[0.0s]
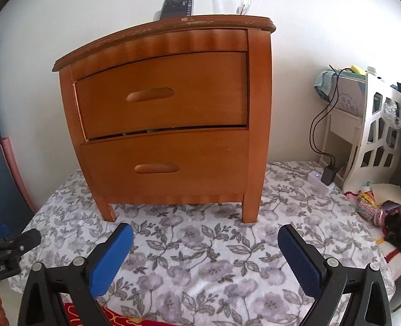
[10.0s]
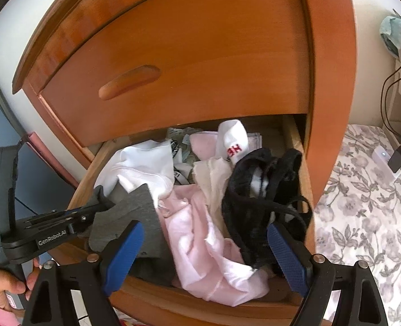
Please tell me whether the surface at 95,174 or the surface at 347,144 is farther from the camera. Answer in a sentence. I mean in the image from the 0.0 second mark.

That's the surface at 347,144.

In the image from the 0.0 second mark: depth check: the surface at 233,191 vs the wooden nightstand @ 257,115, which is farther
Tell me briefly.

The surface at 233,191, by depth.

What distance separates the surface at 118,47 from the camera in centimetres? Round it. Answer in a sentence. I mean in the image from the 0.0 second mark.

The depth is 26 cm.

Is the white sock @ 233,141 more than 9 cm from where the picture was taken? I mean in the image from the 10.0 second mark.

yes

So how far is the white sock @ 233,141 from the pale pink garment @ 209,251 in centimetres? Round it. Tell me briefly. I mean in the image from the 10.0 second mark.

Just about 11 cm.

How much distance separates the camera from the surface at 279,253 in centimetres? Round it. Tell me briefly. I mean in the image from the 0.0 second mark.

Somewhere near 35 cm.

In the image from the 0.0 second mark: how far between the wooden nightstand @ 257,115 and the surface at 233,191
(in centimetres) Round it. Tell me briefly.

Around 18 cm, point to point.

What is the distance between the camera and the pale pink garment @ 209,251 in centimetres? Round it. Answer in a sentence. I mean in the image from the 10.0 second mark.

It's 13 cm away.

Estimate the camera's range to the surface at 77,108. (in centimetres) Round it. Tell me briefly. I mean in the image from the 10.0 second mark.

Somewhere near 21 cm.

